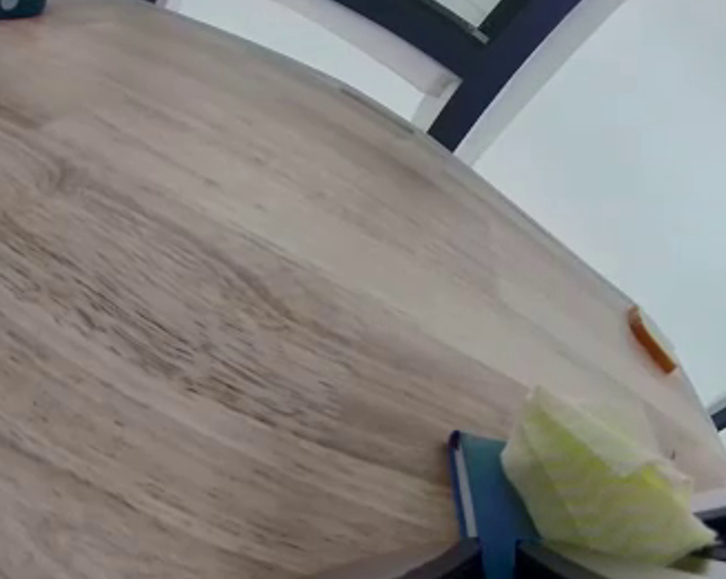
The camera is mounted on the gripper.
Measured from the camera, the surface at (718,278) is 28 inches away.
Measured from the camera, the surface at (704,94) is 21 inches away.
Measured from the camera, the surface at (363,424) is 5 inches away.
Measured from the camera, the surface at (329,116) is 14 inches away.
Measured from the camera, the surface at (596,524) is 3 inches away.
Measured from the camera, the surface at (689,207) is 26 inches away.
